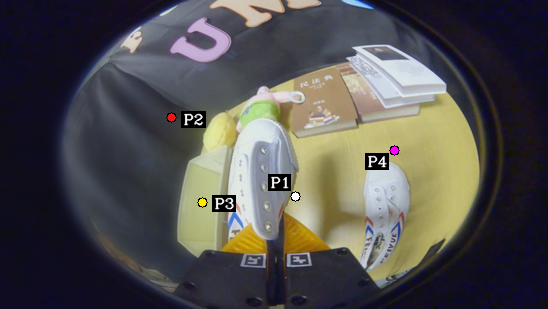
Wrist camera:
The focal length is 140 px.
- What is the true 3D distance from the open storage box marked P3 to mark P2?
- 0.753 m.
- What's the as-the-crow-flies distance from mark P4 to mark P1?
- 0.261 m.
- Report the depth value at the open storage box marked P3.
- 0.363 m.
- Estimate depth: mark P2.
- 0.747 m.
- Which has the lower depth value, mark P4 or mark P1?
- Mark P4.
